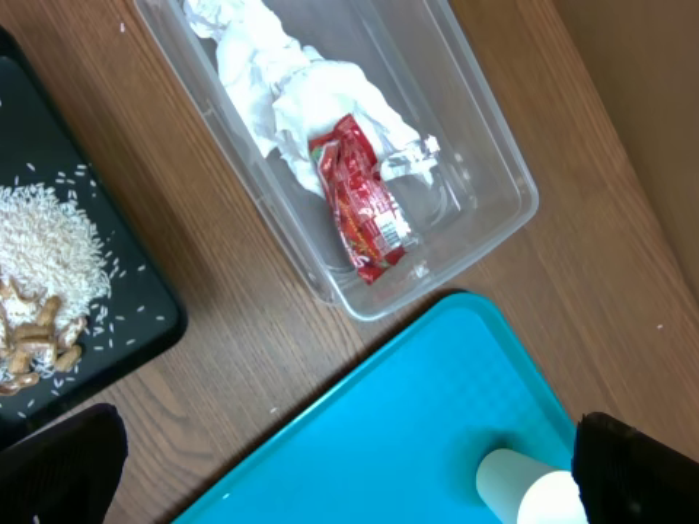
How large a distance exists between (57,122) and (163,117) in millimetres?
79

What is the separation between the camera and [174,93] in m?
0.397

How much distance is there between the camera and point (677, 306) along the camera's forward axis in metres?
0.554

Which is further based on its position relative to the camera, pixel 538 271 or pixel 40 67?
pixel 538 271

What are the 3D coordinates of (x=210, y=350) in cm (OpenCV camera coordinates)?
(-11.8, 7.5, 40.2)

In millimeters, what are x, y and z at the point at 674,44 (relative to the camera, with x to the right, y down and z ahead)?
(300, -201, 430)

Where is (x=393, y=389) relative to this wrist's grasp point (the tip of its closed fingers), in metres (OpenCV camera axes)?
(0.042, 0.086, 0.351)

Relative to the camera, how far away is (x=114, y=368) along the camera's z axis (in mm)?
377

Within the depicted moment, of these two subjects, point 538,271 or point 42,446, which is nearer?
point 42,446

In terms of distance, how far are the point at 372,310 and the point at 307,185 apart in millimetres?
136

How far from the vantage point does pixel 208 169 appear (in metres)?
0.404

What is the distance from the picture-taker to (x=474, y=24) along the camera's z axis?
48.2 cm

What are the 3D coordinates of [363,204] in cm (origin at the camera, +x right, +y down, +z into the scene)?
(1.1, -4.7, 39.1)

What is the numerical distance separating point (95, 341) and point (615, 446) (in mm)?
384

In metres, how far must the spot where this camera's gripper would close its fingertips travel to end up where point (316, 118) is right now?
0.323

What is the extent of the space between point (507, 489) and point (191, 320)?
310 millimetres

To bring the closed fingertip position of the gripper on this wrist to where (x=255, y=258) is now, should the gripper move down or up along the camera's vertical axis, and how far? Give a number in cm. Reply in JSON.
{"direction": "up", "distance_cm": 3.7}

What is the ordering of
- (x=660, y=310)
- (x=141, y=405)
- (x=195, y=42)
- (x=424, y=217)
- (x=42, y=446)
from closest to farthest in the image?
(x=42, y=446) < (x=195, y=42) < (x=141, y=405) < (x=424, y=217) < (x=660, y=310)

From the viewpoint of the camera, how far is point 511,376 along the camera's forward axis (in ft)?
1.585

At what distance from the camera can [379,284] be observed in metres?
0.408

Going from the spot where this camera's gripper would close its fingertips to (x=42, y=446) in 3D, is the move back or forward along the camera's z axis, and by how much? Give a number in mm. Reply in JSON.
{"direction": "back", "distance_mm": 22}

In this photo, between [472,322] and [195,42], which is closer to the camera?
[195,42]

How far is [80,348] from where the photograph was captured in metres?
0.367

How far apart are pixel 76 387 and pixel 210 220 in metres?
0.168

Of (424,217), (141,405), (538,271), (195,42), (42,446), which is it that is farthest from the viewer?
(538,271)

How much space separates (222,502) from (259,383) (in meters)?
0.104

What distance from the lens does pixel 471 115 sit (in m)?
0.387
